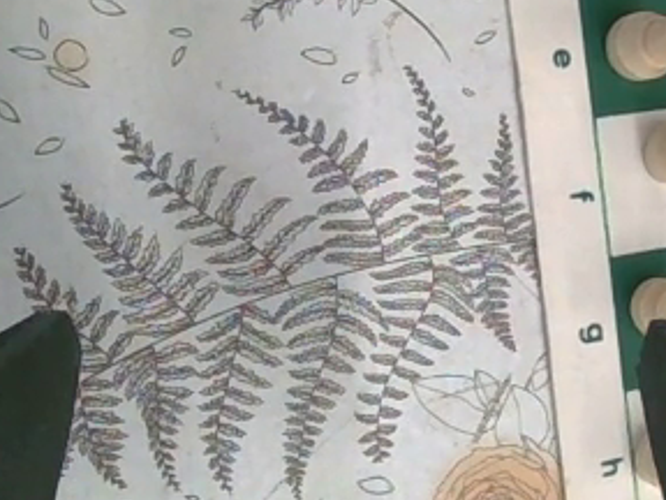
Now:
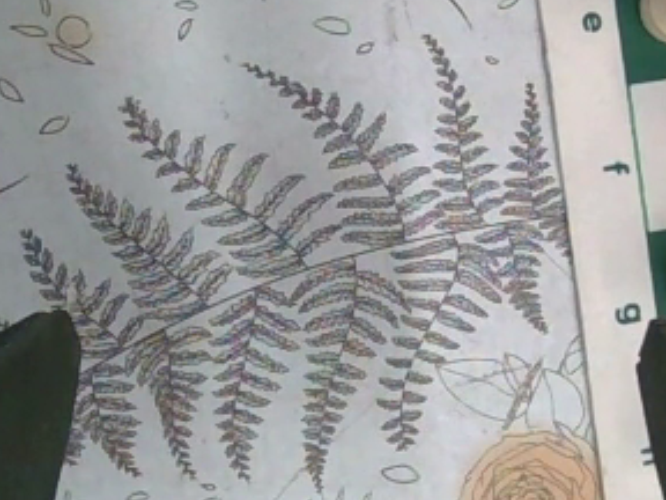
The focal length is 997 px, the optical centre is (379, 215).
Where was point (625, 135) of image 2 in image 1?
[590, 165]
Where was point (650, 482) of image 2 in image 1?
[609, 493]
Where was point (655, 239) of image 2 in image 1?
[616, 264]
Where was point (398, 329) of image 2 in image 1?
[376, 347]
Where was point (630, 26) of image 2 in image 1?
[596, 63]
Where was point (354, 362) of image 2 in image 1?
[334, 377]
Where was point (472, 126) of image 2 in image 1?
[449, 154]
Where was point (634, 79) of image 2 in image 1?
[600, 113]
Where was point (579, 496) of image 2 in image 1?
out of view
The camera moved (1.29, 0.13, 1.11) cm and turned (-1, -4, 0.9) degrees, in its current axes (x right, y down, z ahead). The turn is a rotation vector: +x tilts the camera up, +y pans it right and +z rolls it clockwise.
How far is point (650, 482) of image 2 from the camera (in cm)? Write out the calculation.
In image 1: (609, 493)
Lens distortion: small
Corrected for the turn = (609, 493) rotated by (1, 4, -0.9) degrees = (687, 475)
Parallax in x = 687 - 650 = 37 px
Pixels from centre = 687 - 379 = 308 px
Depth = (focal length * move right - pixels from centre * move ahead) / parallax = (997 * 1.29 - 308 * 1.11) / 37 = (1286.13 - 341.88) / 37 = 944.25 / 37 = 25.5 cm
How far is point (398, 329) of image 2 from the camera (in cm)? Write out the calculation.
In image 1: (376, 347)
Lens distortion: small
Corrected for the turn = (376, 347) rotated by (1, 4, -0.9) degrees = (448, 329)
Parallax in x = 448 - 398 = 50 px
Pixels from centre = 448 - 379 = 69 px
Depth = (focal length * move right - pixels from centre * move ahead) / parallax = (997 * 1.29 - 69 * 1.11) / 50 = (1286.13 - 76.59) / 50 = 1209.54 / 50 = 24.2 cm
